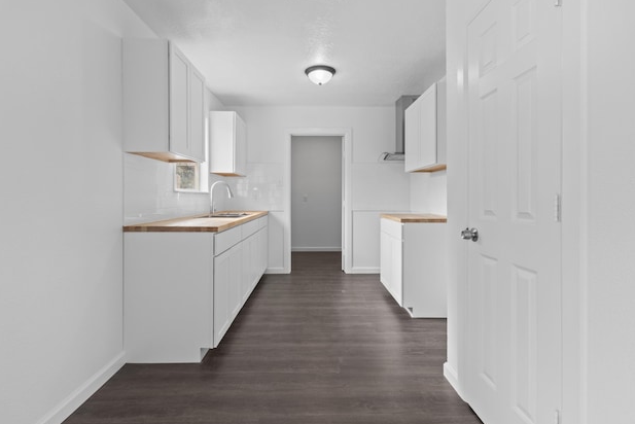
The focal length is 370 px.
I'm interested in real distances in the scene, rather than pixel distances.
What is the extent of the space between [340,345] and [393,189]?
10.5ft

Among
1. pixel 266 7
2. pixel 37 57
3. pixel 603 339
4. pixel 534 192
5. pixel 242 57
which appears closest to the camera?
pixel 603 339

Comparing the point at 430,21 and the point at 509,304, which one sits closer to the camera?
the point at 509,304

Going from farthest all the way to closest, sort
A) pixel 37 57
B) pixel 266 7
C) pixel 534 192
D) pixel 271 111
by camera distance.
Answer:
pixel 271 111
pixel 266 7
pixel 37 57
pixel 534 192

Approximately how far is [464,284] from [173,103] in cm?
218

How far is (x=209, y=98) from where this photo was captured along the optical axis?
457cm

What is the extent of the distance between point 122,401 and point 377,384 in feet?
4.57

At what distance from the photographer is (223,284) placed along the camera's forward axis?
2.72 meters

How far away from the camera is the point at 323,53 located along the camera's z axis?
3.43 meters

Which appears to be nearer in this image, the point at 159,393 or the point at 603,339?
the point at 603,339

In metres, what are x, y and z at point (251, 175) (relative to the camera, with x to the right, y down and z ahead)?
(-0.96, -0.53, 5.38)

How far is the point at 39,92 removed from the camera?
5.54ft

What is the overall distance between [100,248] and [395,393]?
1.89 metres

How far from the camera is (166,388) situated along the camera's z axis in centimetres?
209

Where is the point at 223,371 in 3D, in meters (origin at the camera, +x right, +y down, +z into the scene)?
(-0.59, 1.00, 2.31)

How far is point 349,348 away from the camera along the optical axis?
264 cm

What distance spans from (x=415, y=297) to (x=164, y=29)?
3124 millimetres

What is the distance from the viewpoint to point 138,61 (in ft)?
8.12

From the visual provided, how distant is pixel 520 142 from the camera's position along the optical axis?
147 centimetres

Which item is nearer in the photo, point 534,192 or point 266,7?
point 534,192

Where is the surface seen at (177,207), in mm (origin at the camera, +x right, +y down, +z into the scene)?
(-1356, -44, 3567)

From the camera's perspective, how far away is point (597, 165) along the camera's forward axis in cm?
108

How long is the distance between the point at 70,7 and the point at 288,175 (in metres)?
3.61
